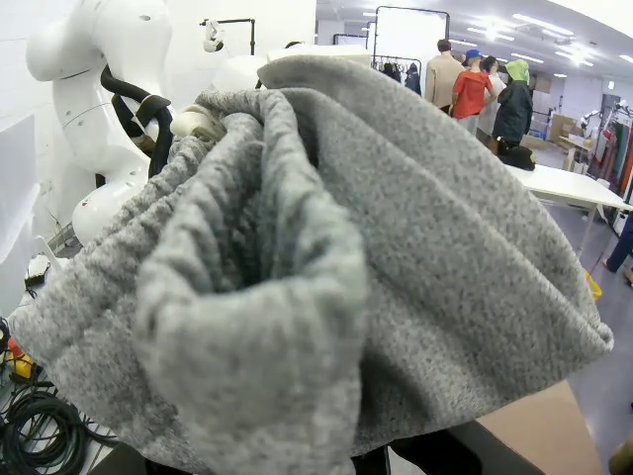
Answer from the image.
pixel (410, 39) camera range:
3.70 m.
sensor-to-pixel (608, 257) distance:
2.62 m.
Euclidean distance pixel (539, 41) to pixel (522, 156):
4.22 m.
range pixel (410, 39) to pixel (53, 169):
4.01 m.
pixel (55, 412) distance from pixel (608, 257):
3.91 m.
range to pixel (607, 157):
3.36 m.
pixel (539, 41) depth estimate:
4.16 m.
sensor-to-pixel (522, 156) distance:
1.81 m.
